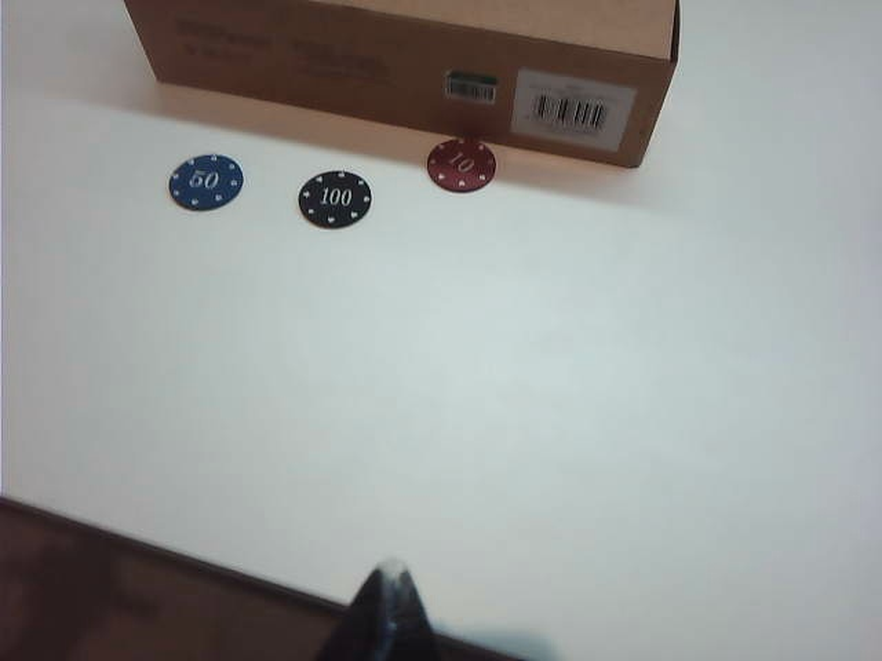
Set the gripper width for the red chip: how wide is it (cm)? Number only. 3.8
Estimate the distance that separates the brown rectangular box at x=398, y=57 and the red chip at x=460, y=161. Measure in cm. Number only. 6.2
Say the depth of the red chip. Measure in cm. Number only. 34.9
